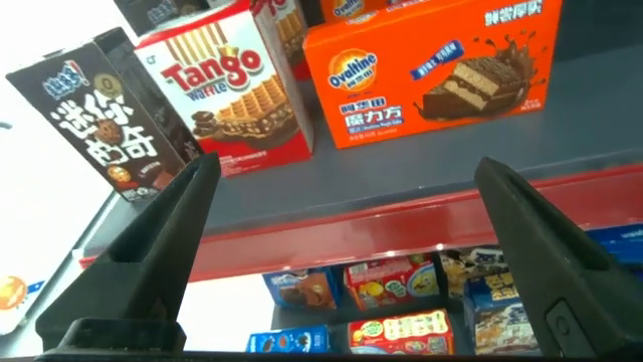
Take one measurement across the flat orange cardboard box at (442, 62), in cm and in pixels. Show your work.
Real size ~ 17.1 cm
Endpoints: (315, 87), (555, 40)
Size in the image = sqrt((555 - 315)**2 + (87 - 40)**2) = 245 px
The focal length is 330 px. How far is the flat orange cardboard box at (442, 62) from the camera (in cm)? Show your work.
Distance from the camera = focal length * real size / size in the image = 330 * 17.1 / 245 = 23.0 cm
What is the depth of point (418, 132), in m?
0.282
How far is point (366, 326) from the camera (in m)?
0.508
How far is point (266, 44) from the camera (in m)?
0.235
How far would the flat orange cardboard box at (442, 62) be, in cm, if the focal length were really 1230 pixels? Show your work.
Distance from the camera = focal length * real size / size in the image = 1230 * 17.1 / 245 = 85.8 cm
